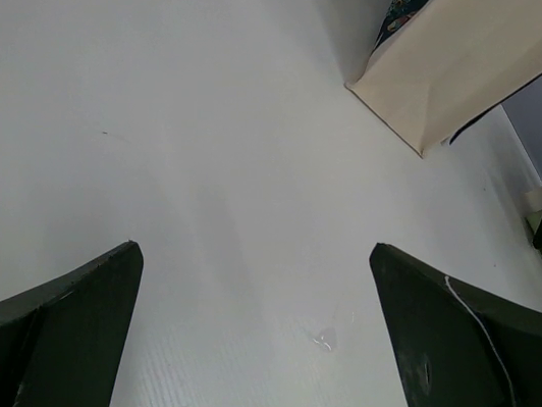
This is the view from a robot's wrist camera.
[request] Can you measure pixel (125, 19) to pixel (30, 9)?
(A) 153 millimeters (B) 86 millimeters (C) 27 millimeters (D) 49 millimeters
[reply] (B) 86 millimeters
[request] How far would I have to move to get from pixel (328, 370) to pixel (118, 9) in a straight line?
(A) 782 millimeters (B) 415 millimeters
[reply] (B) 415 millimeters
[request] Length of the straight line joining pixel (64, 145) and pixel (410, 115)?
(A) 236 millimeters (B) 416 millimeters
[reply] (B) 416 millimeters
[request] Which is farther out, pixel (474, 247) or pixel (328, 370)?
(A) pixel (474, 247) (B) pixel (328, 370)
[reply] (A) pixel (474, 247)
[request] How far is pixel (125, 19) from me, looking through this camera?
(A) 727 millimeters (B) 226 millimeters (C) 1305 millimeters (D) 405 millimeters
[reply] (D) 405 millimeters
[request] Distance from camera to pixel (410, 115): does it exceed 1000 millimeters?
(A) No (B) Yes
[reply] (A) No
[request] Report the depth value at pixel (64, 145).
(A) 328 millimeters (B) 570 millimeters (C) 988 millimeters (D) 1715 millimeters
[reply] (A) 328 millimeters
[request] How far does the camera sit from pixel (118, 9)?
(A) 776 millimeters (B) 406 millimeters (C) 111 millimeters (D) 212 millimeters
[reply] (B) 406 millimeters
